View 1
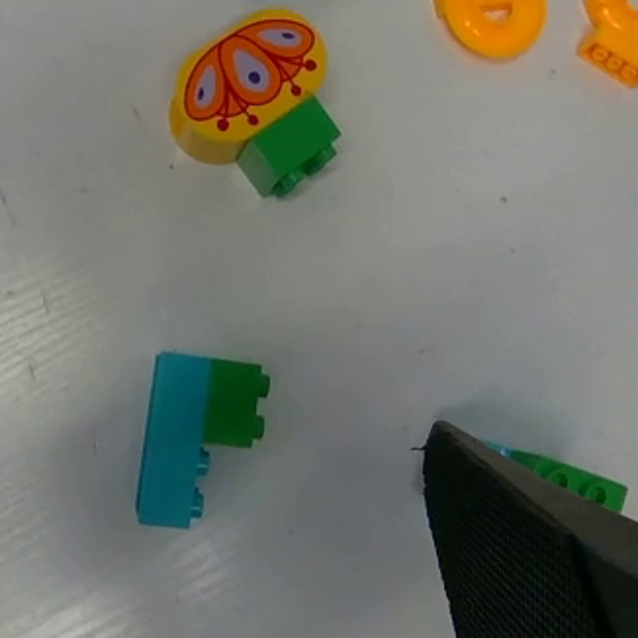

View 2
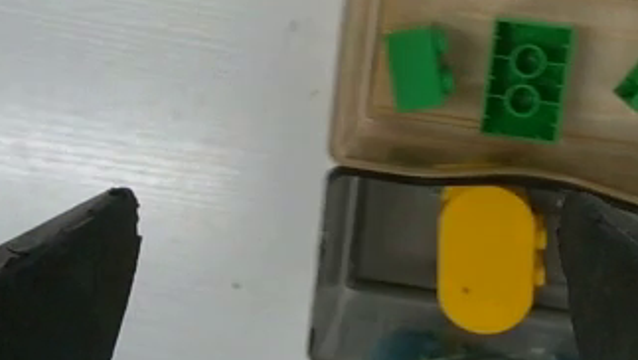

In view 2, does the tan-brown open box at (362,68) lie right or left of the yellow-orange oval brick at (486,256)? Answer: left
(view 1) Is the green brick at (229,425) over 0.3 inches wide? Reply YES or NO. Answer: YES
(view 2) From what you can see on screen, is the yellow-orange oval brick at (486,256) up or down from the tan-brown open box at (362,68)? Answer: down
